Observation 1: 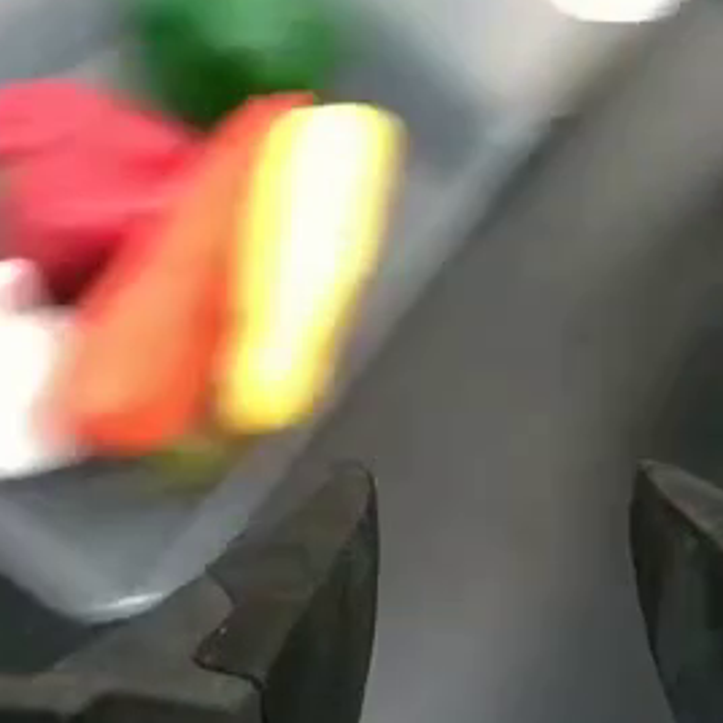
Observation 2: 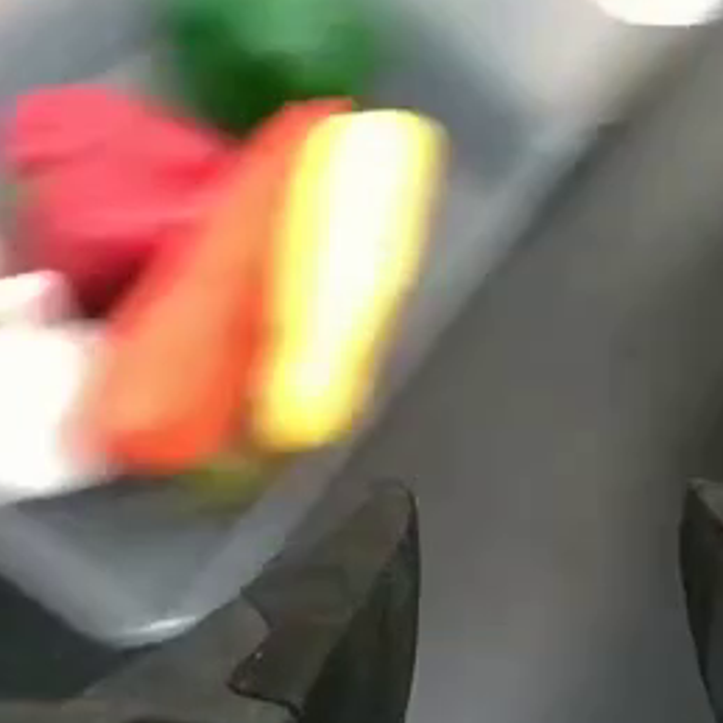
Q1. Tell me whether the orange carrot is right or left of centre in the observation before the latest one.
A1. Left

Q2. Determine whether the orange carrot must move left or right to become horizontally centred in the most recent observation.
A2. Right

